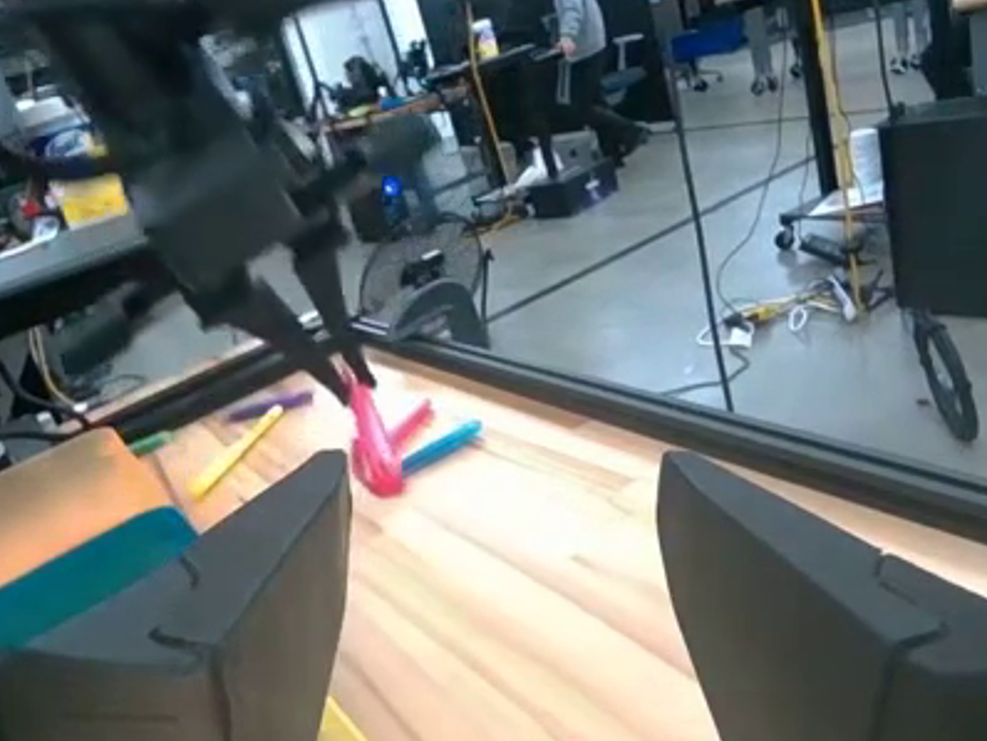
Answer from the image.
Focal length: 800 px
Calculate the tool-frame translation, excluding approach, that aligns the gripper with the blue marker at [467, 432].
right 1.2 cm, down 19.1 cm
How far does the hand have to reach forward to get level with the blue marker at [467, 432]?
40.0 cm
